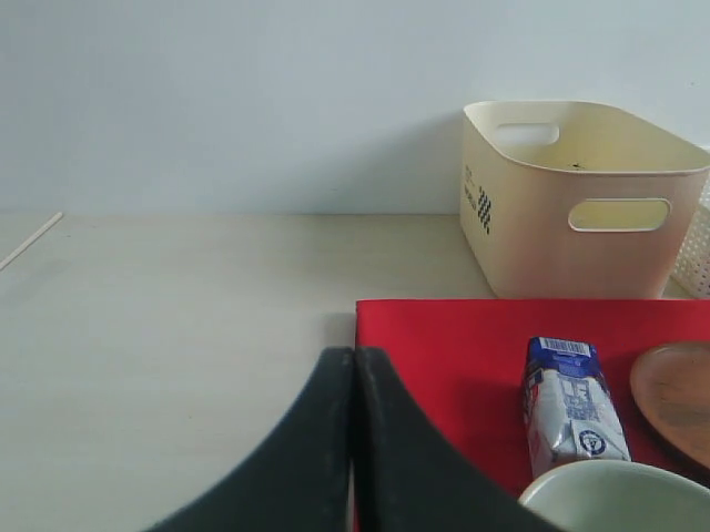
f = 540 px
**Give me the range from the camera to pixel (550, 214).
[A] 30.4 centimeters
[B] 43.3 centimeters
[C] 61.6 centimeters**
B

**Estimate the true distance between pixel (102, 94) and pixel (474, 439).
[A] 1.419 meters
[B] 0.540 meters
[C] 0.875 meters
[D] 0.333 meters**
B

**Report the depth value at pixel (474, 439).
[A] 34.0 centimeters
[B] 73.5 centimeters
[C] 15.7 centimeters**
A

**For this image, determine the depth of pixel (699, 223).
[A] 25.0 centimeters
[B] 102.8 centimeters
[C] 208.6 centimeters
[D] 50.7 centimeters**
D

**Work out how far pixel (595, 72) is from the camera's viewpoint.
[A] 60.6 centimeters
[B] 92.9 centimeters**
A

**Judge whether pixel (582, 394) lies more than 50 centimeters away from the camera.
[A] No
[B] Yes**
A

